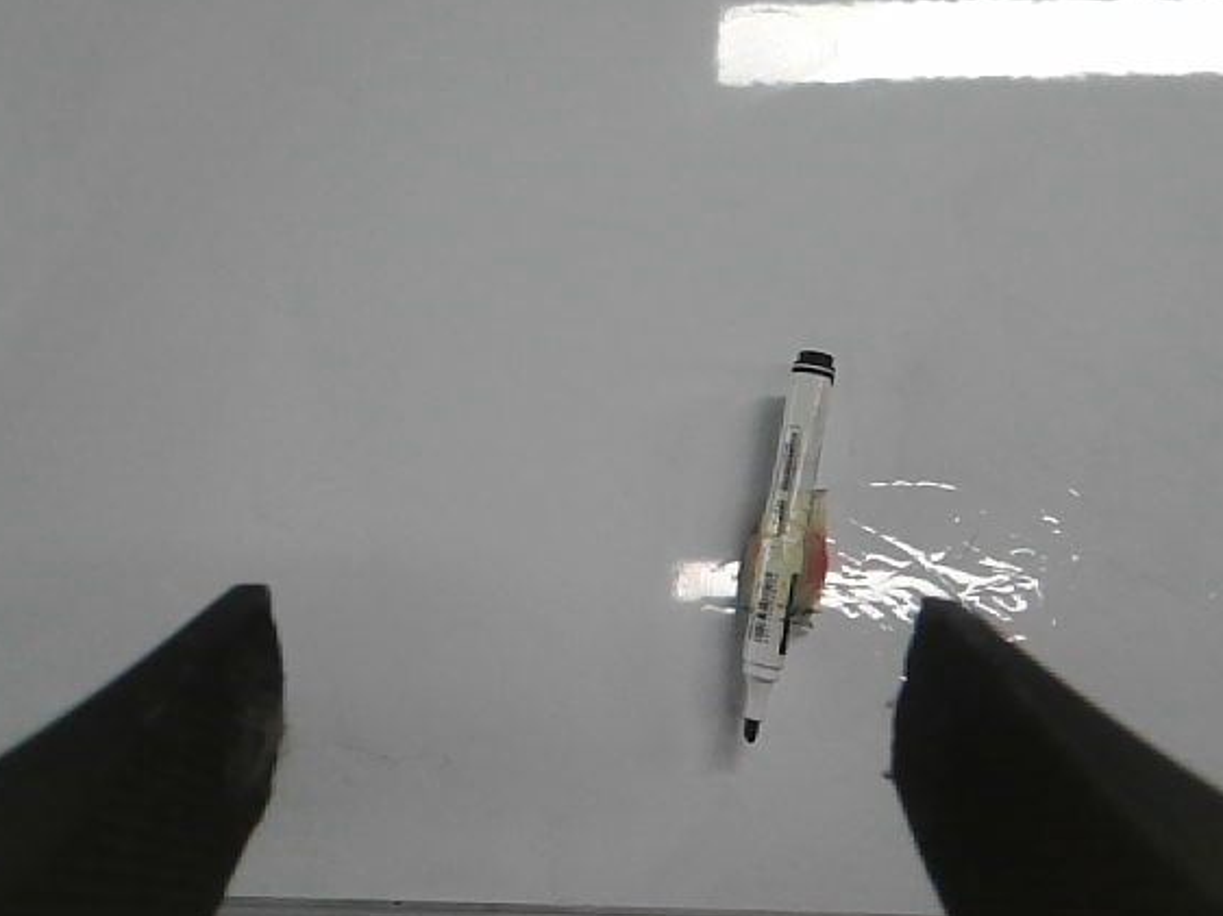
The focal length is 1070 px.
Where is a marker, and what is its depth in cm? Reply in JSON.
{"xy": [777, 566], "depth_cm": 38.0}
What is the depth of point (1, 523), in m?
0.405
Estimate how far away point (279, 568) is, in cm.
40.1
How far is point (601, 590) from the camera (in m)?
0.398
